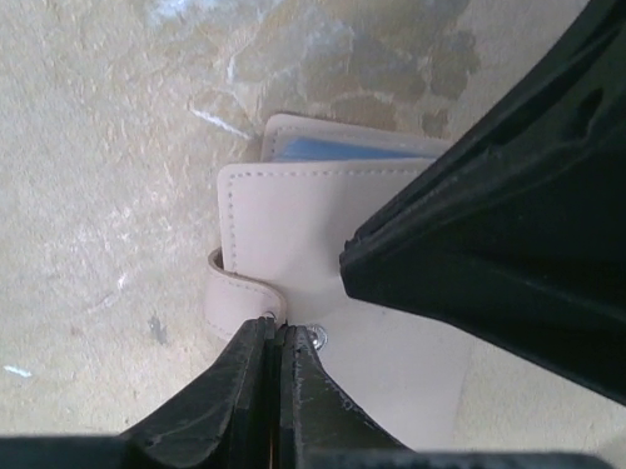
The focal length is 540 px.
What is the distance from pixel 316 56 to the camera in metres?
0.16

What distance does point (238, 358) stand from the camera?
0.358 feet

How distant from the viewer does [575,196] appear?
97 mm

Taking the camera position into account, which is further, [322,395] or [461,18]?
[461,18]

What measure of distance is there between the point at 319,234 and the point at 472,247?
0.167 ft

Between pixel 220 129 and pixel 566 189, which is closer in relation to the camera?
pixel 566 189

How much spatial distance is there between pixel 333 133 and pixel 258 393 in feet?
0.31

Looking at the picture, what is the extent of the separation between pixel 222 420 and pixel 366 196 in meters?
0.09

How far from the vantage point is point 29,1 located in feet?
0.52

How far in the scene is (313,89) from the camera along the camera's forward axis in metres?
0.17

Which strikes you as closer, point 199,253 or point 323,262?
point 323,262

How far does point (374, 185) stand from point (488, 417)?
107 mm

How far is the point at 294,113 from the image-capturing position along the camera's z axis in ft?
0.55

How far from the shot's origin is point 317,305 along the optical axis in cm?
16.0

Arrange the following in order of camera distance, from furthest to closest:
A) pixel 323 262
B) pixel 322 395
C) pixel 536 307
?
1. pixel 323 262
2. pixel 536 307
3. pixel 322 395

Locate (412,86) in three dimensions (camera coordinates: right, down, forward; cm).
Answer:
(3.1, -4.5, 16.7)

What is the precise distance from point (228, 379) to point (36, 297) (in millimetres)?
116

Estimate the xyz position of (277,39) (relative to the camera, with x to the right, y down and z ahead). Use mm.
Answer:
(-11, -58, 162)

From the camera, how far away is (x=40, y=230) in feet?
0.58

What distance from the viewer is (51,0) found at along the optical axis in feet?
0.52

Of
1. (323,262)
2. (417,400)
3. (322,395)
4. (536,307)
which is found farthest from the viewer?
(417,400)

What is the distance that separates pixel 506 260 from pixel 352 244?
4.1 centimetres

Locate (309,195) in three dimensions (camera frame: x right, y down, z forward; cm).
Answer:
(-0.1, -1.1, 15.0)
